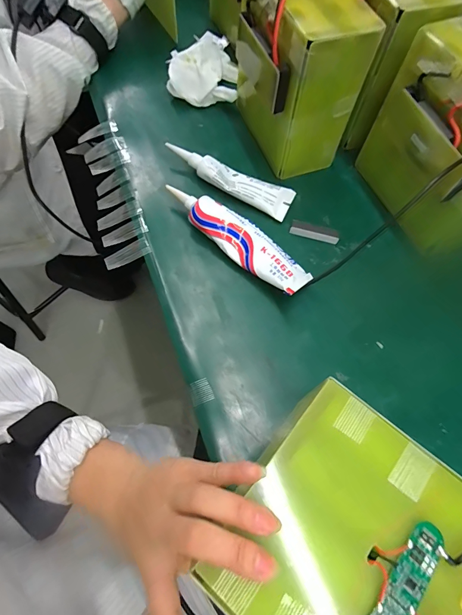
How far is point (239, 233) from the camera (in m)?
0.327
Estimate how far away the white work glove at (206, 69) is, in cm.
45.0
